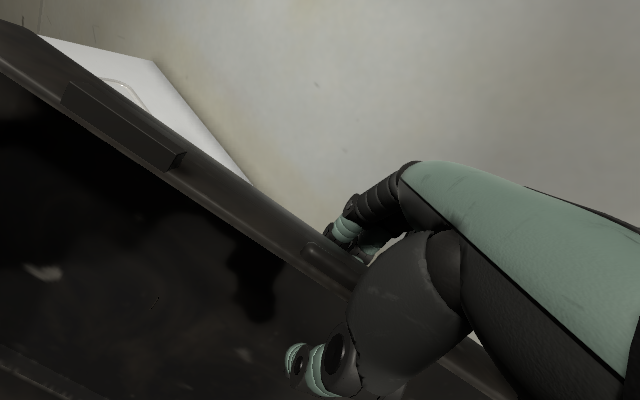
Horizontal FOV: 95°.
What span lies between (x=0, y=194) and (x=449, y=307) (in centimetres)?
22.8

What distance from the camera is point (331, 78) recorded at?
1.799 ft

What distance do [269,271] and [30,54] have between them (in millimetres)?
139

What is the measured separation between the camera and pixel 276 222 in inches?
5.08

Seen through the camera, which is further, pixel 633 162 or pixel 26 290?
pixel 633 162

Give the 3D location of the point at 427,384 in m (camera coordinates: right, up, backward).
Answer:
(0.071, -0.122, -0.195)

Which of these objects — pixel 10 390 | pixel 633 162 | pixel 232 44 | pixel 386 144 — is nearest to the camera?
pixel 10 390

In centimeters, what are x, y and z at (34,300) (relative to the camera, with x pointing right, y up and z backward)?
(-17.6, -6.2, -18.2)

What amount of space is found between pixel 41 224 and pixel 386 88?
1.553 ft

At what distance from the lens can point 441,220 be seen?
81mm

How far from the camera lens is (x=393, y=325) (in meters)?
0.075

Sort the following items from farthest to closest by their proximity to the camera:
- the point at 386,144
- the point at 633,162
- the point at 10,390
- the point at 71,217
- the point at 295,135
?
the point at 295,135 > the point at 386,144 > the point at 633,162 > the point at 10,390 > the point at 71,217

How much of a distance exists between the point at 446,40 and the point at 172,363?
51.3cm

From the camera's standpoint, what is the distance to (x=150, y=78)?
0.745 meters

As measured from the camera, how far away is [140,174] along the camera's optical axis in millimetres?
157

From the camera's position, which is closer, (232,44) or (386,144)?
(386,144)

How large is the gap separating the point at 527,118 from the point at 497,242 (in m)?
0.445

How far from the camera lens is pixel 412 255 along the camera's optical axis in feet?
0.248

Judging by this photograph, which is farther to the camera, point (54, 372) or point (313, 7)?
point (313, 7)

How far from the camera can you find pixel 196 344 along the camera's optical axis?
0.190m

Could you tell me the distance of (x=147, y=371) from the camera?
197 millimetres

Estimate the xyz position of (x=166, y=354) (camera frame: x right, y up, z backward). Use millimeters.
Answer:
(-100, -101, -193)
